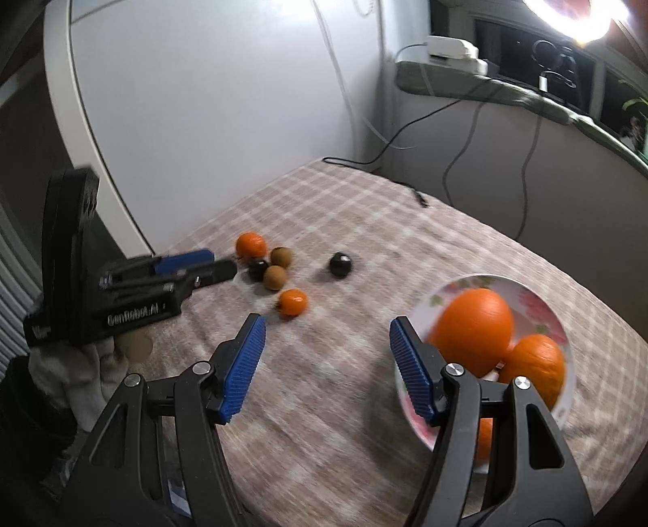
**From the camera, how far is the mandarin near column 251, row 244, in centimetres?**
27.1 centimetres

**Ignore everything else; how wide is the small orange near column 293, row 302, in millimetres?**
28 millimetres

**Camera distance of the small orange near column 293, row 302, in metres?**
0.224 metres

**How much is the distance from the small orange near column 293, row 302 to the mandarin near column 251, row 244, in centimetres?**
9.0 centimetres

